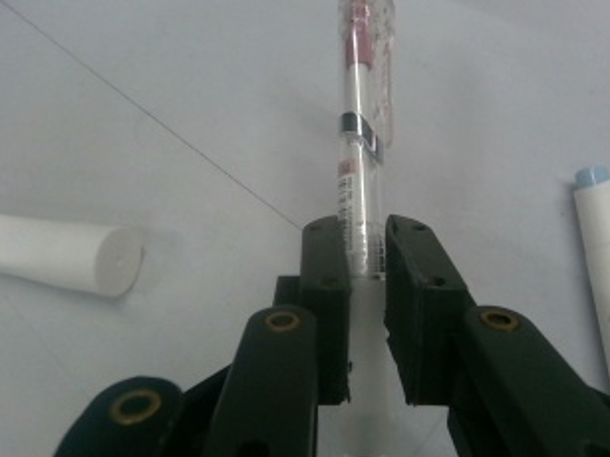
Query: How far away from the viewer does the surface at (511, 334) sit in centimeters? No need to be exact.
Result: 6 cm
Query: At what distance from the camera does the white cylinder seen at (32, 251) appear in centimeters? No need to be exact.
Result: 15 cm
Query: Estimate the distance from the camera to the surface at (279, 265). [centimeters] No need to be exact.
Result: 16 cm
